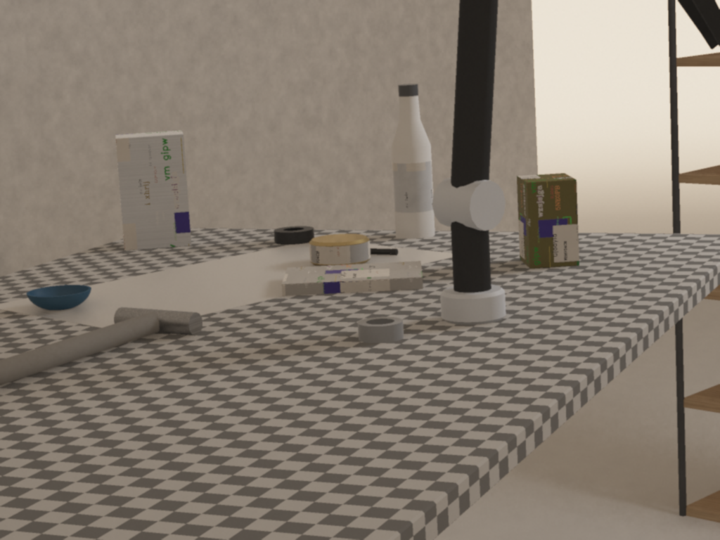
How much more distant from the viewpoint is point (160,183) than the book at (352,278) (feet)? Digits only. 1.4
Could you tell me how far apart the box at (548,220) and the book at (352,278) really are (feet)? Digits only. 0.9
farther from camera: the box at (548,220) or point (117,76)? point (117,76)
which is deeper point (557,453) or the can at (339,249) point (557,453)
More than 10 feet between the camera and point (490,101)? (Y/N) N
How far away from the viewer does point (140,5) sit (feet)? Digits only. 19.6
